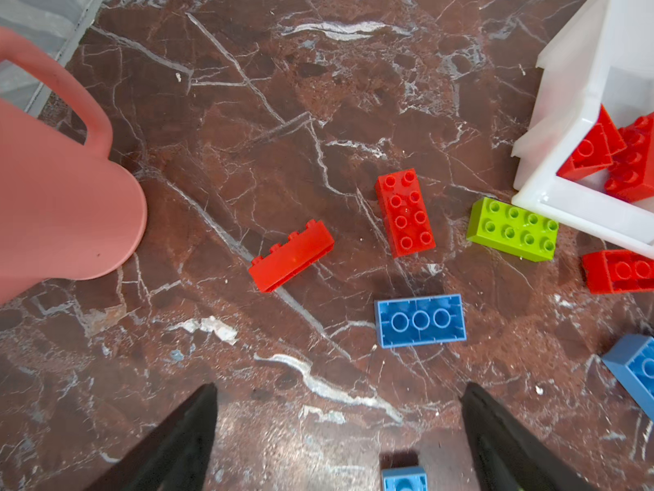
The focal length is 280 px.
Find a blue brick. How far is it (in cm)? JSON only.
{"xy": [417, 321], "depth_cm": 21.4}
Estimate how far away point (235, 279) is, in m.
0.229
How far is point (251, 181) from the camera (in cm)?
24.1
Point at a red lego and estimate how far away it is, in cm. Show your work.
Pixel: (308, 246)
Edge pixels: (254, 281), (327, 230)
Span in the image = sqrt((327 - 254)^2 + (281 - 230)^2) = 89 px
True span ≈ 6.3 cm
Distance = focal length * true span / span in the image = 280 * 6.3 / 89 = 19.8 cm
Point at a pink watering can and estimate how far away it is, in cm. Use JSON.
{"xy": [47, 208], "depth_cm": 15.4}
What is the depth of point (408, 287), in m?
0.233
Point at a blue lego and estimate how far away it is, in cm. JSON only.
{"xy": [652, 377], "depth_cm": 20.7}
